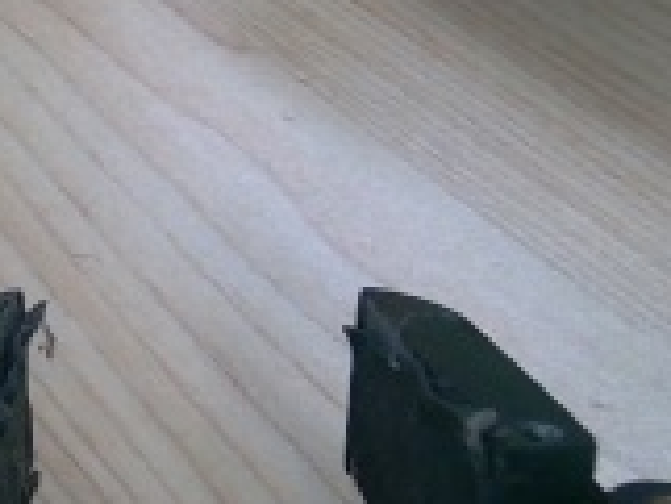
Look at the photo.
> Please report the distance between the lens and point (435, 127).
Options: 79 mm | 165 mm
165 mm
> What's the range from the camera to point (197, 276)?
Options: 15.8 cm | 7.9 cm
15.8 cm
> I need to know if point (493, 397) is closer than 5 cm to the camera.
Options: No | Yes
No
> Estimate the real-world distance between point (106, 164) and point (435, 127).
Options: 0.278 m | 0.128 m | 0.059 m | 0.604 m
0.059 m
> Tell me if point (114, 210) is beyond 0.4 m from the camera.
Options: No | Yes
No
